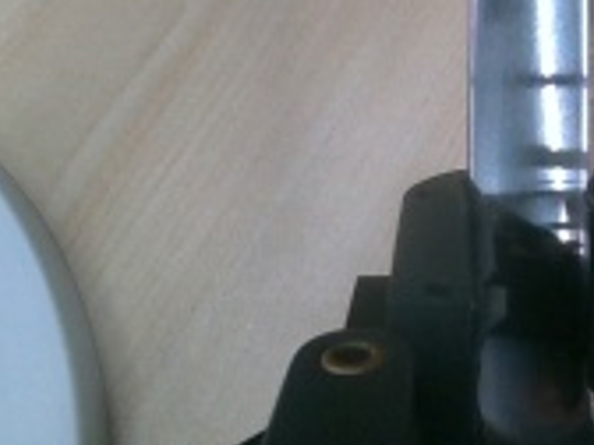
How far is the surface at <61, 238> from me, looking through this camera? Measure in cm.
17.5 cm
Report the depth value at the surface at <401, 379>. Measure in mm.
65 mm
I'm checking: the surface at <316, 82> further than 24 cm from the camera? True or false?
false
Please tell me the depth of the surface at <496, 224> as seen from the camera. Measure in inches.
3.4 in
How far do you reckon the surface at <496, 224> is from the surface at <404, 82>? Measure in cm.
9.4 cm
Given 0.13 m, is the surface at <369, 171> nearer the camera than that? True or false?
false
